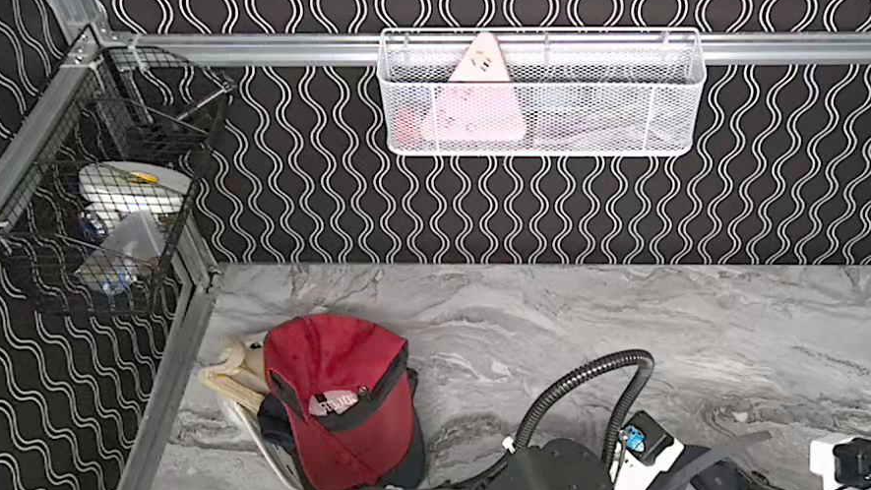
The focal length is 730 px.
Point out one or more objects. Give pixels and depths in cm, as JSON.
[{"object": "red and black cap", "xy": [342, 393], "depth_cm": 95.3}]
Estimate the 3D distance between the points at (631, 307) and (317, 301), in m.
0.507
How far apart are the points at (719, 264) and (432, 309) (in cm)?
50.3
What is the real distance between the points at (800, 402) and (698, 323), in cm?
19.8
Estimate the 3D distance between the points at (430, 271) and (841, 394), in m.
0.669
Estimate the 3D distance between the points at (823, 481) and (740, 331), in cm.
61.5
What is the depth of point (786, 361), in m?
1.115
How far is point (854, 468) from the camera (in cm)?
54.1
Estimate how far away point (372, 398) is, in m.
0.945
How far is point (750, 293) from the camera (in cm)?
121.3
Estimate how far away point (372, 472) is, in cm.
93.7
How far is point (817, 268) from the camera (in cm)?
126.1
